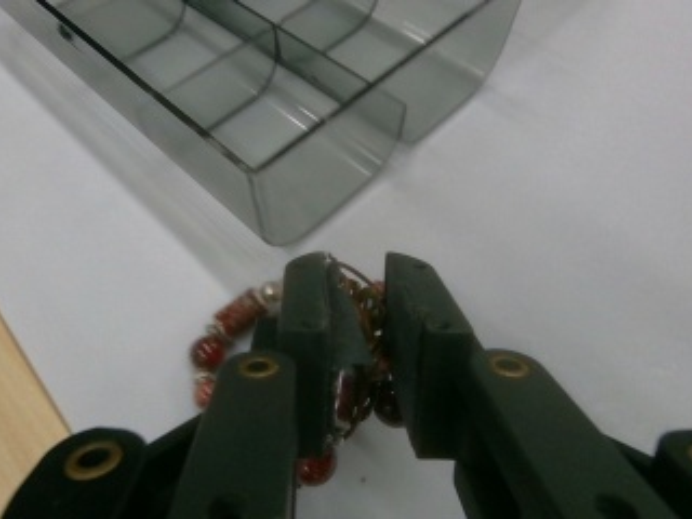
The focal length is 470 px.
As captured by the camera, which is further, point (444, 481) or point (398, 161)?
point (398, 161)

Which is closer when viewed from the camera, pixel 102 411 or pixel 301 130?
pixel 102 411

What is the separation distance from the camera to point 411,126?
0.17 meters

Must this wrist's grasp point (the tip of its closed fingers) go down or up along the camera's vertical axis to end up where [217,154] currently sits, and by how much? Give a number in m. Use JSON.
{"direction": "up", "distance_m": 0.033}

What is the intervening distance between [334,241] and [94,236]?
3.25 inches

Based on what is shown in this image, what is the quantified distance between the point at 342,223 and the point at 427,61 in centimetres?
5.7

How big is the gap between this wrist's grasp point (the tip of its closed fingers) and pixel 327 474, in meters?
0.05

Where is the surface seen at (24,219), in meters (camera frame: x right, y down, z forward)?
(-0.114, -0.014, 0.158)

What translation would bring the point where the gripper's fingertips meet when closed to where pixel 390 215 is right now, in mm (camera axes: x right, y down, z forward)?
(15, -22, 50)

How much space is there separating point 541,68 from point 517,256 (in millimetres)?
94

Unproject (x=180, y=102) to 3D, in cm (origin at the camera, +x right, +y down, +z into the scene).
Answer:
(-6.7, -6.4, 18.6)

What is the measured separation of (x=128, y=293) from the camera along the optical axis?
146 millimetres

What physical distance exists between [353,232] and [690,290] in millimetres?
106

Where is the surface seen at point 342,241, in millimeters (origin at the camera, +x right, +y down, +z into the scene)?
(-1, -6, 157)

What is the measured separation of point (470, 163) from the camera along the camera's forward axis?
17.5 centimetres

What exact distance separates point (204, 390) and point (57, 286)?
0.246 ft

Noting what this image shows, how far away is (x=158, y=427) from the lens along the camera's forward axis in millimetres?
126

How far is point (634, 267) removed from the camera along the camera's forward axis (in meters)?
0.16

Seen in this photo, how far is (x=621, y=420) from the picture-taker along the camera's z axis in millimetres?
133

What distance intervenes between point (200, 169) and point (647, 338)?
0.14 metres

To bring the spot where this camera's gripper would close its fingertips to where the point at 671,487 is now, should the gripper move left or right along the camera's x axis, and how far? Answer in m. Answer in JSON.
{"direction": "right", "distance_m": 0.036}

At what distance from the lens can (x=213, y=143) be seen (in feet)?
0.38

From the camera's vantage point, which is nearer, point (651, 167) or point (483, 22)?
point (483, 22)

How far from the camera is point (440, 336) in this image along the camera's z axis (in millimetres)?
73

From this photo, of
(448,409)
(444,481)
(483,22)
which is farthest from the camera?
(483,22)

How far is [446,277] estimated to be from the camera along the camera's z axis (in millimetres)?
152

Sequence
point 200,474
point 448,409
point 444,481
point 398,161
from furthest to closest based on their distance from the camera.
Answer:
point 398,161 > point 444,481 > point 448,409 > point 200,474
